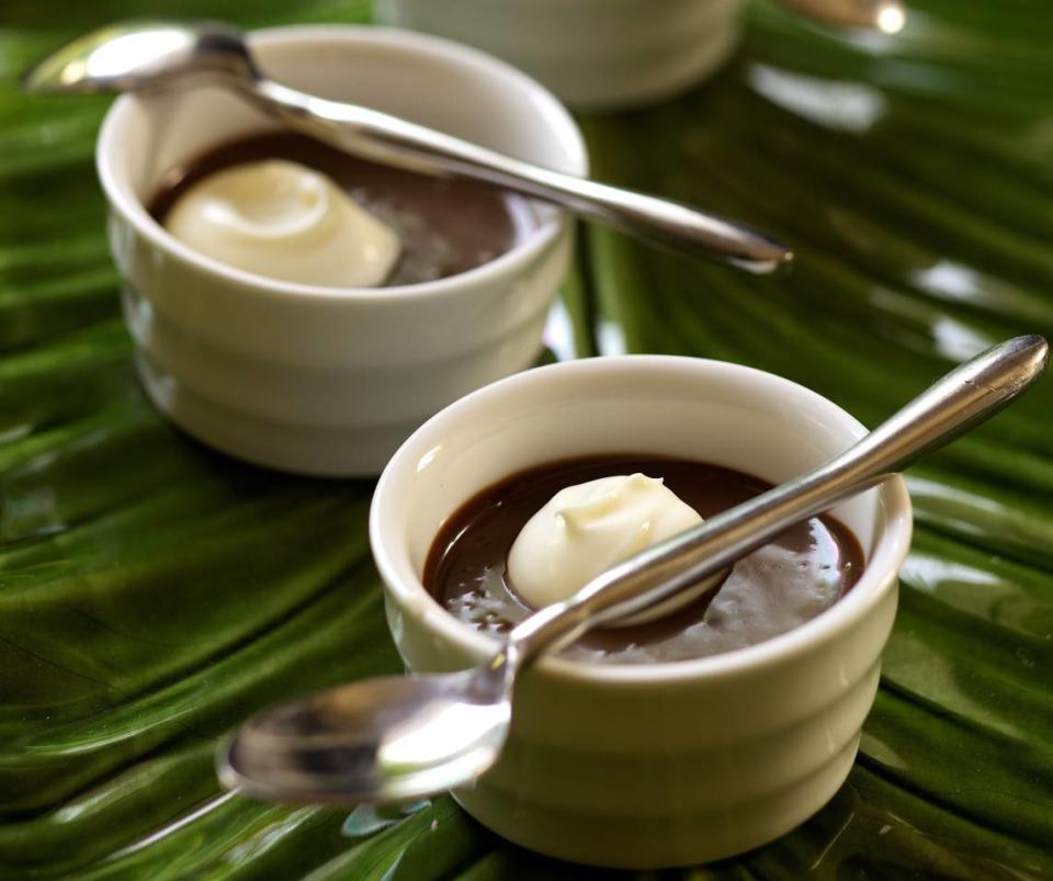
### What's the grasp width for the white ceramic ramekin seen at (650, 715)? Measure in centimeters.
7.5 centimeters

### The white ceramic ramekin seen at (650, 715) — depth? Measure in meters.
0.312 meters

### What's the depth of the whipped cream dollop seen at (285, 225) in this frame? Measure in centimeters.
42.5 centimeters

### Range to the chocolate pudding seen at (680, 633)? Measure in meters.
0.332 meters

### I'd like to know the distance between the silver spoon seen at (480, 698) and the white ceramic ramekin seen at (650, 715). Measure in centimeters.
2.4 centimeters

